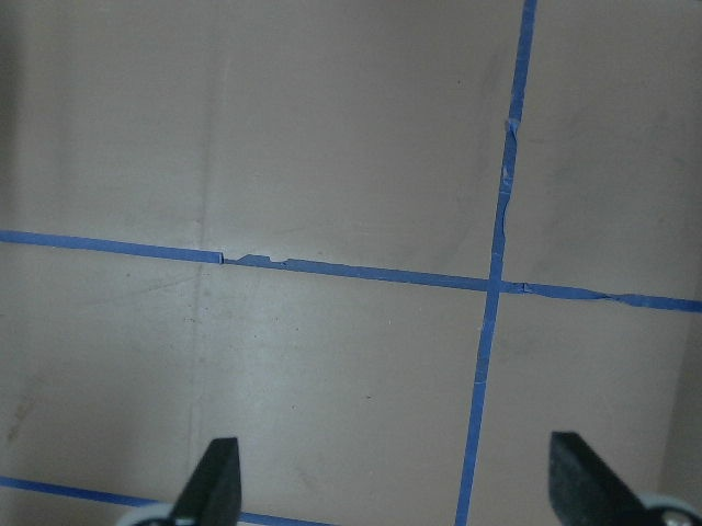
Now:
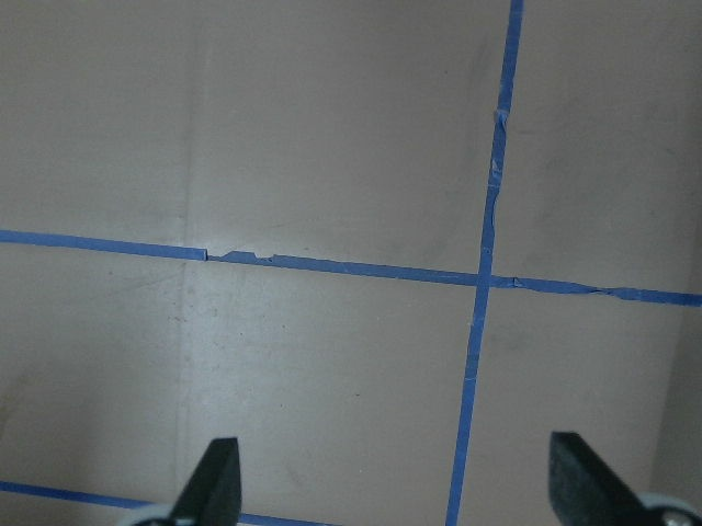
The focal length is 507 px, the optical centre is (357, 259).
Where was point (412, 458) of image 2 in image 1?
[422, 461]
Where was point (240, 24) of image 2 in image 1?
[258, 34]
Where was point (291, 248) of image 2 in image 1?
[305, 252]
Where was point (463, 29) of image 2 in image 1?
[475, 40]
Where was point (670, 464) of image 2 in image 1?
[678, 469]
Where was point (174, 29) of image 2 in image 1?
[194, 38]
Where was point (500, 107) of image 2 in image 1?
[511, 117]
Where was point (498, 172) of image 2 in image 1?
[509, 180]
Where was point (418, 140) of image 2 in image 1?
[430, 148]
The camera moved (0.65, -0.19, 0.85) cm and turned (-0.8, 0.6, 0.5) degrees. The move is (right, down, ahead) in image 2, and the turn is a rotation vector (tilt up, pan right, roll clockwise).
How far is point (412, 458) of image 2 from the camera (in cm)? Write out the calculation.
In image 1: (422, 461)
Lens distortion: small
Without the rotation = (422, 461) rotated by (0.8, -0.6, -0.5) degrees = (418, 452)
Disparity in x = 418 - 412 = 6 px, too small to triangulate
Depth ≈ 44.4 cm
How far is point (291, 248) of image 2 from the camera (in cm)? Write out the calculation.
In image 1: (305, 252)
Lens distortion: small
Without the rotation = (305, 252) rotated by (0.8, -0.6, -0.5) degrees = (300, 245)
Disparity in x = 300 - 291 = 9 px, too small to triangulate
Depth ≈ 42.5 cm
